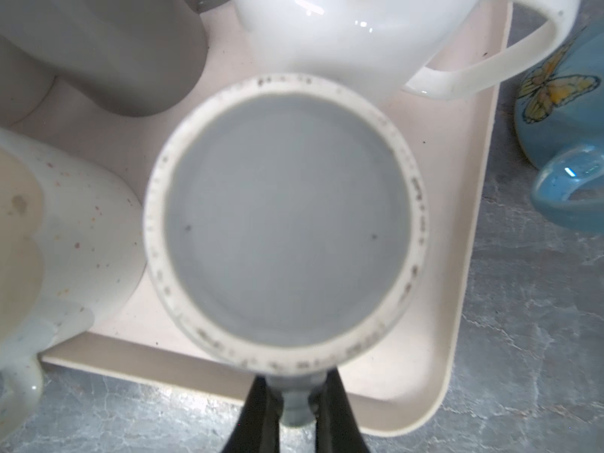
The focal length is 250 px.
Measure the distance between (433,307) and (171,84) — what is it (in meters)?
0.19

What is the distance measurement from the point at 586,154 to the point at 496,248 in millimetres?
61

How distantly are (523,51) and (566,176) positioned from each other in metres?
0.07

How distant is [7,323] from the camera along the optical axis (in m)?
0.07

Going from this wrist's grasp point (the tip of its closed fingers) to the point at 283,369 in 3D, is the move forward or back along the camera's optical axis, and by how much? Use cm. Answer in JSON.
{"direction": "back", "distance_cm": 5.2}

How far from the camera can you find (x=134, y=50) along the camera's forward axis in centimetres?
10.5

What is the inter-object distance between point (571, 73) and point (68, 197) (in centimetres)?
22.9

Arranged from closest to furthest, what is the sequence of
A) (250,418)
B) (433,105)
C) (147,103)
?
1. (250,418)
2. (147,103)
3. (433,105)

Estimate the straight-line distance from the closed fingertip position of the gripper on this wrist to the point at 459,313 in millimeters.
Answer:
100

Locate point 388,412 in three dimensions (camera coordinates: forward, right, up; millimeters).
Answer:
(146, 48, -96)

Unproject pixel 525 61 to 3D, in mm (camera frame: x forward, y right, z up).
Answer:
(103, 90, 63)

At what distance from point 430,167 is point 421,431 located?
146mm

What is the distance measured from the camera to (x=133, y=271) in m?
0.13

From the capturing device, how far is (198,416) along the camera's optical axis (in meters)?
0.15

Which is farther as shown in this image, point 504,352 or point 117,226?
point 504,352

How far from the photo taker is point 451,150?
0.517 feet

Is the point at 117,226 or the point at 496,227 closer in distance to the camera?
the point at 117,226

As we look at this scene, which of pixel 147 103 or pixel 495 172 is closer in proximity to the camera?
pixel 147 103

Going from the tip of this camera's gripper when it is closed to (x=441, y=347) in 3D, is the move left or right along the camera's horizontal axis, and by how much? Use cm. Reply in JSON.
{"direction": "right", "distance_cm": 8.1}

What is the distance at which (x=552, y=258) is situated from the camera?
165 millimetres

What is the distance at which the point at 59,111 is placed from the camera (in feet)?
0.46

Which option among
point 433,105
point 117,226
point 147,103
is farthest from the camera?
point 433,105

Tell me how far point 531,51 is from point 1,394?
294 millimetres

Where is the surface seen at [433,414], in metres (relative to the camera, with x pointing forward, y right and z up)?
(0.141, 0.069, -0.094)

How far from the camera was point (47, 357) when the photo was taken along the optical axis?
0.421 feet

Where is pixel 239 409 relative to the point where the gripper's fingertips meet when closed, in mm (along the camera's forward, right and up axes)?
(52, -33, -49)

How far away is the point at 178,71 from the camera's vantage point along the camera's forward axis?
0.430ft
